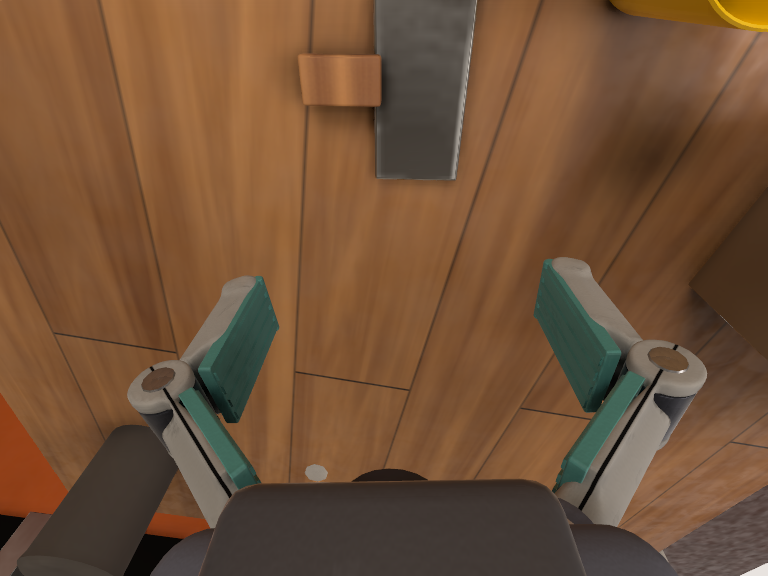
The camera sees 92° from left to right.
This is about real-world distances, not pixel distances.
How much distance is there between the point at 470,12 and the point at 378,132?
85 mm

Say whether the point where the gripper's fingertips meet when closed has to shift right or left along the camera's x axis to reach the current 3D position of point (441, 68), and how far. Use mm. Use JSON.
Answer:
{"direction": "right", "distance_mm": 29}

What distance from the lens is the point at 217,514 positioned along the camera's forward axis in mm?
74

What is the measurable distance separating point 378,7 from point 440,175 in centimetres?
10.7

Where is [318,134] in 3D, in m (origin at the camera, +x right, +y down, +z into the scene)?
(-0.046, -0.109, 0.265)

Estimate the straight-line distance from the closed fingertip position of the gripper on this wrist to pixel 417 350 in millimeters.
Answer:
258

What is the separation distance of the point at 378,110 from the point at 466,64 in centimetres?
6.1

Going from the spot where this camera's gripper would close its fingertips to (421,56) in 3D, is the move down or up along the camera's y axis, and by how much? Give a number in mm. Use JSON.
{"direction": "up", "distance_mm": 144}

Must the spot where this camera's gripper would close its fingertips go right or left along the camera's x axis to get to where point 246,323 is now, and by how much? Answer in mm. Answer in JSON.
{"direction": "left", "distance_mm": 49}

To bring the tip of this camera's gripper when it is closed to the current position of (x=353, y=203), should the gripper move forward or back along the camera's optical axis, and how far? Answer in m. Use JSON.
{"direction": "forward", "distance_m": 0.158}

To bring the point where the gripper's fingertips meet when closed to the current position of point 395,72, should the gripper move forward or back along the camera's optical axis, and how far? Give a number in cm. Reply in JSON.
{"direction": "forward", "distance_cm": 9.8}

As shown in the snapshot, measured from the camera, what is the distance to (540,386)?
1.332 feet

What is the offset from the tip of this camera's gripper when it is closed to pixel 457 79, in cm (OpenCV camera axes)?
(4.0, -13.3, 9.8)

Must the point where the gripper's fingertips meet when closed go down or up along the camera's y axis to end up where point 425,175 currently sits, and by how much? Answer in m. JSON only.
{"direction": "up", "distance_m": 0.084}

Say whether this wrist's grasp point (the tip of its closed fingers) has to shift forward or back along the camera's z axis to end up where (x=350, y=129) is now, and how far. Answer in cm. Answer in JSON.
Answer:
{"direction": "forward", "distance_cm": 12.5}

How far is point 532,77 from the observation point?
9.32 inches

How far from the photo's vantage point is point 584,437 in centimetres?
7.3

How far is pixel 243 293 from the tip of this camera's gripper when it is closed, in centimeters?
5.4

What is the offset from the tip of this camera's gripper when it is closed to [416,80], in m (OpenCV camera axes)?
(0.014, -0.133, 0.100)

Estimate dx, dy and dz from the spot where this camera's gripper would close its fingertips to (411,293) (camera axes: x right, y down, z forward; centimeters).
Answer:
(1.9, 0.3, 20.6)
